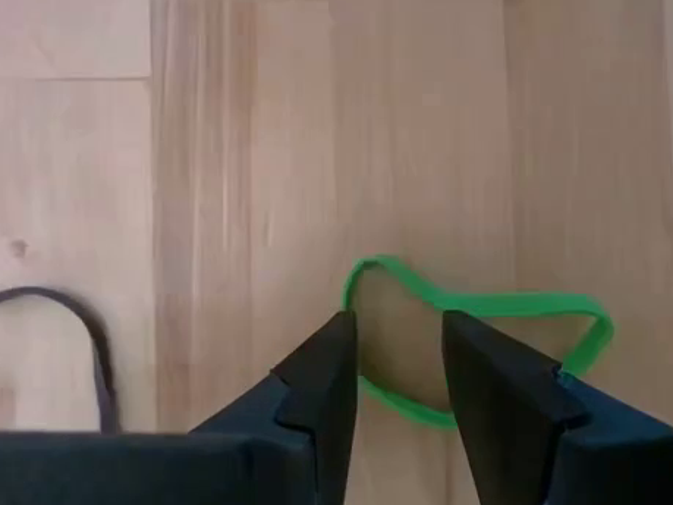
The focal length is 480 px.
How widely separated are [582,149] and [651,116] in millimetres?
23

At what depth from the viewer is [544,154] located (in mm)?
126

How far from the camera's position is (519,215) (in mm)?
125

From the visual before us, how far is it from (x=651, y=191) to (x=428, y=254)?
0.065 meters

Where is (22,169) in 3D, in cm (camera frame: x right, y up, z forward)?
(-7.8, 2.1, 12.1)

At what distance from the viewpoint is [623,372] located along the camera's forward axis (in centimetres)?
12.4

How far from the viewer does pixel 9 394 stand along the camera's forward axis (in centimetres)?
11.8

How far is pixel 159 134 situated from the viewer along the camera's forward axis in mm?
123

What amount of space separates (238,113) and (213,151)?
0.012 m

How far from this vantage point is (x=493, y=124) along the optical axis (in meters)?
0.126

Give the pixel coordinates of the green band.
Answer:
(528, 304)

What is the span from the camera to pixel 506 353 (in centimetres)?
8.1

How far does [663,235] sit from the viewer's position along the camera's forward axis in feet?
0.413

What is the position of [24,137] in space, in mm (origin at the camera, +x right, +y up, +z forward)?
(-78, 29, 122)

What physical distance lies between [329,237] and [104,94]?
68 mm
